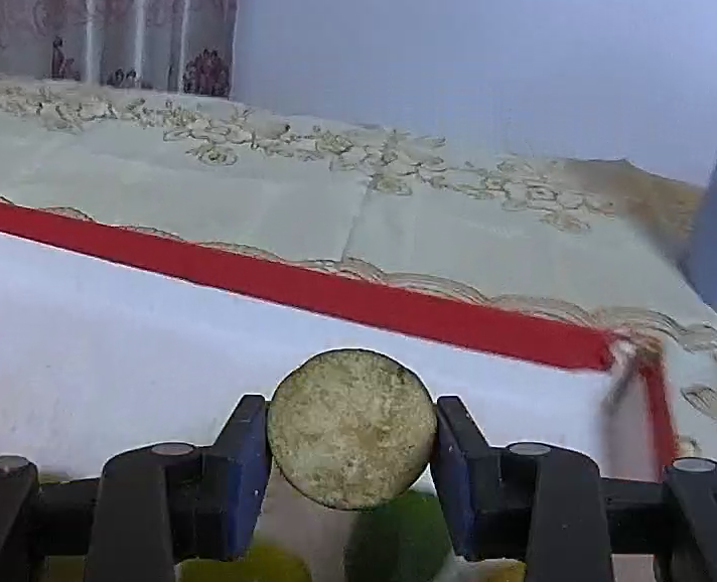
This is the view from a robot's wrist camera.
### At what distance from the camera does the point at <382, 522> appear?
approx. 20.3 centimeters

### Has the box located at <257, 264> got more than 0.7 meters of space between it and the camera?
no

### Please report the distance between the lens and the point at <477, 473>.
approx. 9.9 centimeters

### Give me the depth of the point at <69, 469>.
approx. 23.1 centimeters

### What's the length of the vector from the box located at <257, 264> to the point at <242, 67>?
approx. 107.6 centimeters

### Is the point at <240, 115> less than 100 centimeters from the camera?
yes

